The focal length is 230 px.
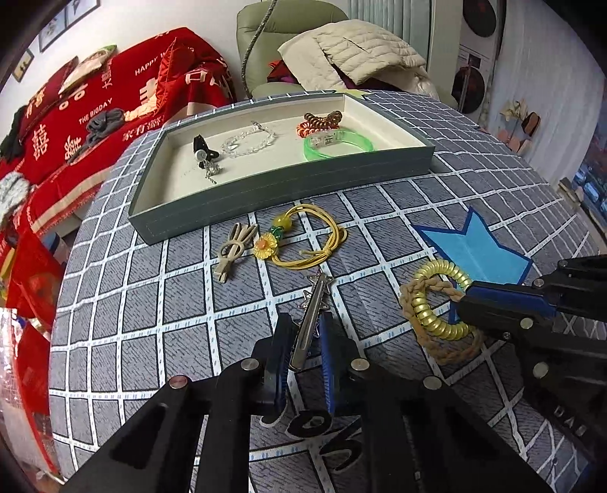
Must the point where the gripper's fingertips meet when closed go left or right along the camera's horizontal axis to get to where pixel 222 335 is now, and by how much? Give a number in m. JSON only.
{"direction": "left", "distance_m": 0.049}

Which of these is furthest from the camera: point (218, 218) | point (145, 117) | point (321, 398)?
point (145, 117)

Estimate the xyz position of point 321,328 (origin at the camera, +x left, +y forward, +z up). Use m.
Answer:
(-0.007, 0.107, -0.033)

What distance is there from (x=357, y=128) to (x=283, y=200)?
190mm

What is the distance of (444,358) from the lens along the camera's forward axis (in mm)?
112

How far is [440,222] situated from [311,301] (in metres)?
0.131

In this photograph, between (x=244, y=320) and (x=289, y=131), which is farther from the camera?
(x=289, y=131)

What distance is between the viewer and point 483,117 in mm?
1547

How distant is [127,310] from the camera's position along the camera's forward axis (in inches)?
5.38

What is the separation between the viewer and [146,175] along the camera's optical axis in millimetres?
191

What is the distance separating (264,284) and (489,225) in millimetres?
211

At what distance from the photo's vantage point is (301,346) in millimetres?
120

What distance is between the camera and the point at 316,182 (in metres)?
0.188

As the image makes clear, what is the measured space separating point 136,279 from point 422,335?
8.25 inches

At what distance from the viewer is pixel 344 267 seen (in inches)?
6.08

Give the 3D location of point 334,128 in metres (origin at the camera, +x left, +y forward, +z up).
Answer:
(-0.035, 0.259, 0.164)

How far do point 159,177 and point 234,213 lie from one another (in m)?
0.133

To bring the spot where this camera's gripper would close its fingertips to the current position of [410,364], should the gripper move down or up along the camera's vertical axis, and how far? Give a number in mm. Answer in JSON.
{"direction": "down", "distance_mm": 24}

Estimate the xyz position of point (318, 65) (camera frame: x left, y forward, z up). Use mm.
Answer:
(-39, 574, 641)

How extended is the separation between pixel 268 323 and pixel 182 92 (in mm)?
967

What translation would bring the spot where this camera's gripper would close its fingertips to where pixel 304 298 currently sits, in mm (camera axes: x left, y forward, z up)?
(1, 11, 11)

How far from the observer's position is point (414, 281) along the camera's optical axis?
140 mm

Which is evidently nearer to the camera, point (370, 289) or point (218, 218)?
point (370, 289)

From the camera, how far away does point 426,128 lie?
307 millimetres

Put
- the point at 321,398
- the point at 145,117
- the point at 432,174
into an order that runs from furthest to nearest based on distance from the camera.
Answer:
1. the point at 145,117
2. the point at 432,174
3. the point at 321,398

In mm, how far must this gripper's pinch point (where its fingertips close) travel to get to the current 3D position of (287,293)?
22

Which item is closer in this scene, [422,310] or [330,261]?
[422,310]
